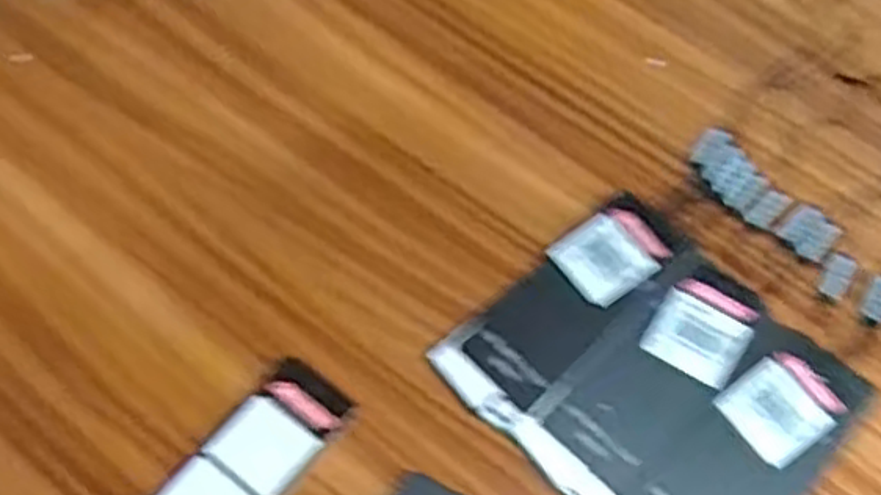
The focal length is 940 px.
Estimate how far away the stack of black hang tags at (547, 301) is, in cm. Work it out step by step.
Edge pixels: (458, 399), (666, 221)
Real span ≈ 12.3 cm
Apparent span = √((666 − 458)² + (399 − 221)²) = 274 px
Distance = focal length × real span / apparent span = 940 × 12.3 / 274 = 42.2 cm
